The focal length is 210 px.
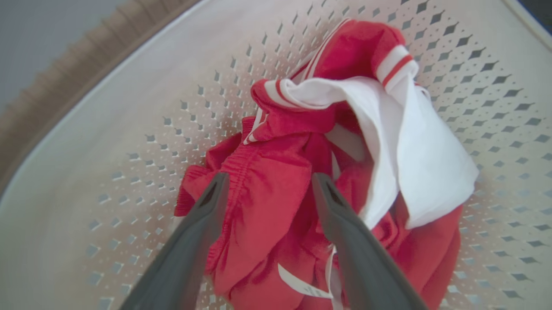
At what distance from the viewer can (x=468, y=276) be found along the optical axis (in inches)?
5.27

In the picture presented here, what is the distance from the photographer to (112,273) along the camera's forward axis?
0.14 m

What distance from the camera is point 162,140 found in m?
0.14

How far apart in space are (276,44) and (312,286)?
0.16m

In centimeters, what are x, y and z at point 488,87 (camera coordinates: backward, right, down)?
(-13.3, 14.2, -4.1)

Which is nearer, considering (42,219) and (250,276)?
(42,219)

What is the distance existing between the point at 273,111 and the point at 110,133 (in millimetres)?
87

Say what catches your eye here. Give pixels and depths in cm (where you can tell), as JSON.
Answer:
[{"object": "red clothing", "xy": [267, 193]}, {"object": "basket wall", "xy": [129, 129], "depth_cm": 11.3}]

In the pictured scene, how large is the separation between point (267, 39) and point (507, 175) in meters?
0.20

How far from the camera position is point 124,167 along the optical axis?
130 millimetres

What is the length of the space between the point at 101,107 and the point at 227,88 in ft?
0.26

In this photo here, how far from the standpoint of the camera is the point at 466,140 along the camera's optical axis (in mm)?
162

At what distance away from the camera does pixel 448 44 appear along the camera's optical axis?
13.4 centimetres

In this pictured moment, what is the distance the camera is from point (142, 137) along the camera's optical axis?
0.12m

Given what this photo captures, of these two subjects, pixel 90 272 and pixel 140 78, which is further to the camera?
pixel 90 272

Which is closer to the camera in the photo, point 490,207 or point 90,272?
point 90,272

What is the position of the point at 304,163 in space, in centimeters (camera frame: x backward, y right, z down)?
(-12.7, 1.7, 0.9)

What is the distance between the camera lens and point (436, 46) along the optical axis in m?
0.14
